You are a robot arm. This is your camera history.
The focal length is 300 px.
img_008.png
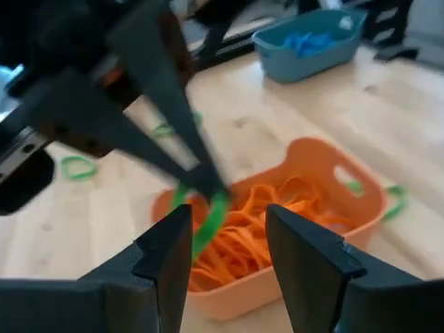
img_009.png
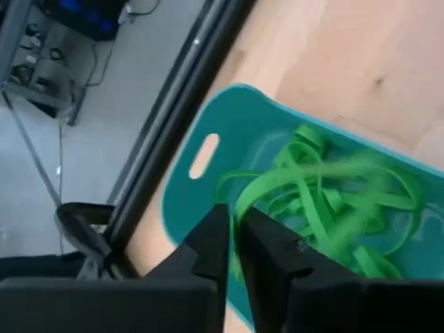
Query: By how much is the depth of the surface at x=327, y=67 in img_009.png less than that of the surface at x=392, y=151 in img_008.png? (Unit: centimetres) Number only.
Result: 10.5
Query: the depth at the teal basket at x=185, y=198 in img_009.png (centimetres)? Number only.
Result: 19.8
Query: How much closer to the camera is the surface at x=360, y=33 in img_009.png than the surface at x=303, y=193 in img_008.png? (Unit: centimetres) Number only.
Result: 7.2
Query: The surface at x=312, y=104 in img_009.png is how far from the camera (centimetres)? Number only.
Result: 20.6
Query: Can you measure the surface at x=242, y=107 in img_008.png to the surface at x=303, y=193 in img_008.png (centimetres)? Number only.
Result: 20.6
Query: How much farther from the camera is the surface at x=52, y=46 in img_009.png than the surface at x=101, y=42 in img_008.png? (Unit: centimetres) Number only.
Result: 225.5
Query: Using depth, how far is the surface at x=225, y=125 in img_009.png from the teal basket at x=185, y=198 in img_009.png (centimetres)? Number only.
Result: 5.5
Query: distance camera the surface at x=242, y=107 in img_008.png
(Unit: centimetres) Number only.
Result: 43.6
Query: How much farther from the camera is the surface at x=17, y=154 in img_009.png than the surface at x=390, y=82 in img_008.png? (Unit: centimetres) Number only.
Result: 254.1
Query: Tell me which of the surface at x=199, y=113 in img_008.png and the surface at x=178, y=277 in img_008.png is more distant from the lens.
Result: surface at x=199, y=113 in img_008.png
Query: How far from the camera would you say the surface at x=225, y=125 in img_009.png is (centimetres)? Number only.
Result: 19.4
